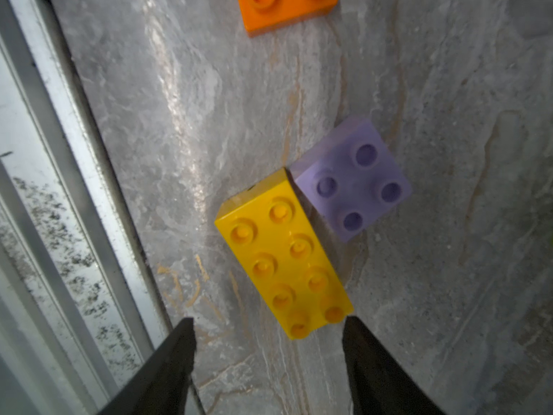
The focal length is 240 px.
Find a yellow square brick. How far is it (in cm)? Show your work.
Pixel: (262, 223)
Opposite edges: (249, 275), (318, 241)
Span in the image = sqrt((318 - 249)**2 + (275 - 241)**2) = 77 px
Physical span ~ 3.1 cm
Distance = focal length * physical span / span in the image = 240 * 3.1 / 77 = 9.7 cm
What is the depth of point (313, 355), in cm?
14.0
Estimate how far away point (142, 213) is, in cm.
11.2
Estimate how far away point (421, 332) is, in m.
0.139
